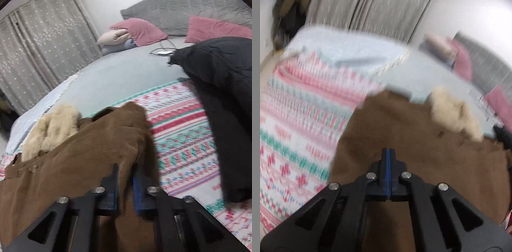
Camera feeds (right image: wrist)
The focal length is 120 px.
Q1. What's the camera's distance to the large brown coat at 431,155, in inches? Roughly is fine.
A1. approx. 8 in

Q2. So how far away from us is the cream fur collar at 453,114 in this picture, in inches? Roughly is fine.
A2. approx. 11 in

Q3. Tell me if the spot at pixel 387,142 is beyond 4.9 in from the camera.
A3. yep

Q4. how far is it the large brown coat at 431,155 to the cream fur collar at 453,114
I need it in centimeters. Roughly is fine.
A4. approx. 16 cm

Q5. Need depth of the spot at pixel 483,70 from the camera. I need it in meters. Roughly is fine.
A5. approx. 1.13 m

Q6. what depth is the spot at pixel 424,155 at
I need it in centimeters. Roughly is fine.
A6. approx. 19 cm

